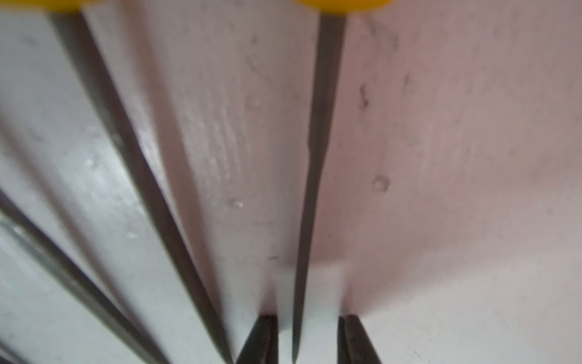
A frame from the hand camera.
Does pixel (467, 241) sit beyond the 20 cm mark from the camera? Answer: No.
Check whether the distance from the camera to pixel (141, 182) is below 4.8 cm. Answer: No.
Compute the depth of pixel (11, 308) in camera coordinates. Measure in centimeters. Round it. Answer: 9
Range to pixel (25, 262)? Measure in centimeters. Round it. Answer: 8
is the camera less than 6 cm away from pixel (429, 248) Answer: No.
